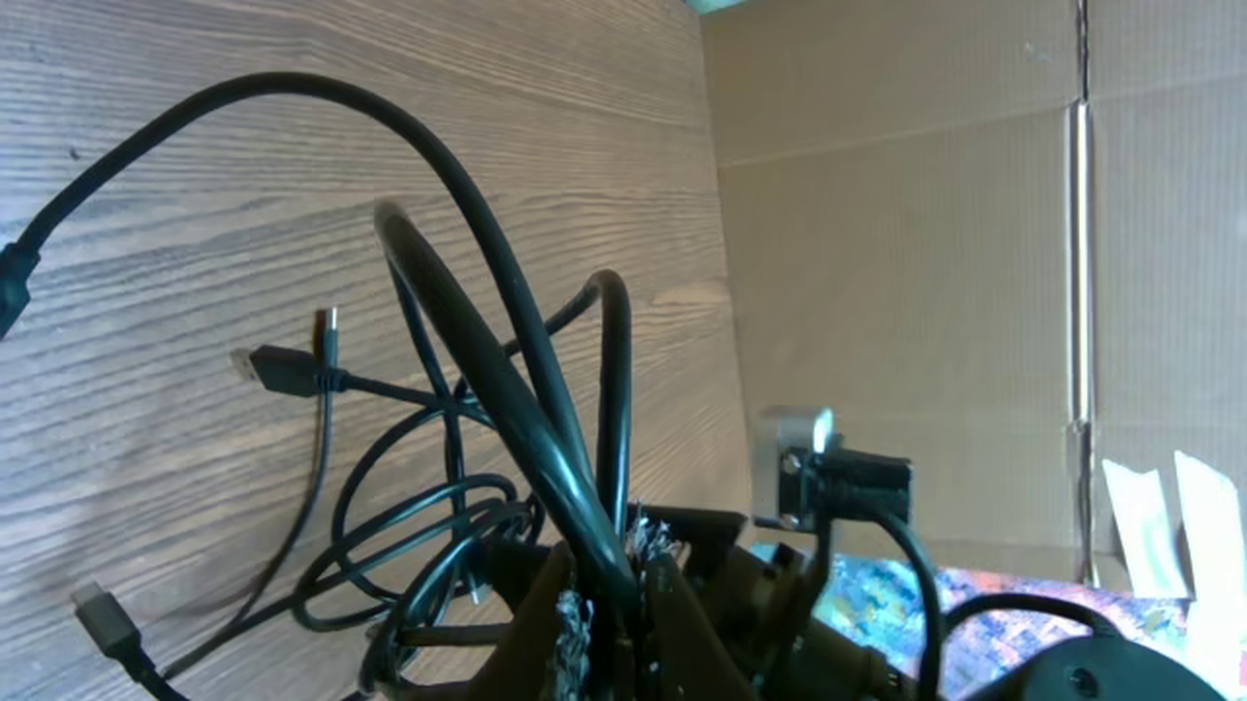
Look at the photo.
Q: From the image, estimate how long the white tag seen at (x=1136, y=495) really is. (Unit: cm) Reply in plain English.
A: Best guess, 16.3 cm.
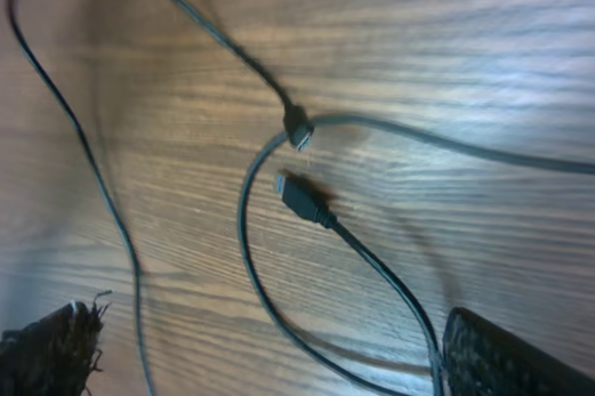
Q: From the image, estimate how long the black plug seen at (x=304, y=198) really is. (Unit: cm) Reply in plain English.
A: Best guess, 4.3 cm.
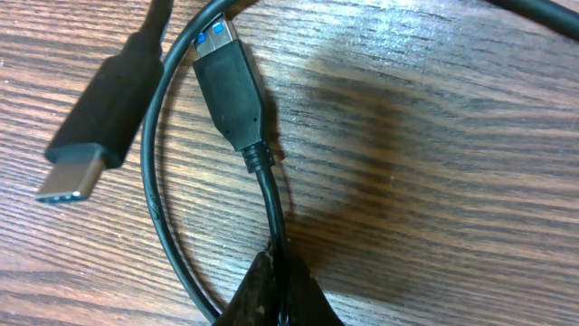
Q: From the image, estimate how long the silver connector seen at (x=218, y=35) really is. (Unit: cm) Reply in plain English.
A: Best guess, 1.3 cm.
